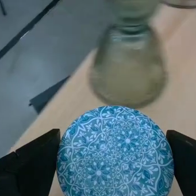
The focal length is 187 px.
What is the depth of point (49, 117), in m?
0.158
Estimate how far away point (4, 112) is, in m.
1.295
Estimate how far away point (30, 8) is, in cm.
180.8
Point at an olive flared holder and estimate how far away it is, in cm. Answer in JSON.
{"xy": [128, 63], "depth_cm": 13.0}
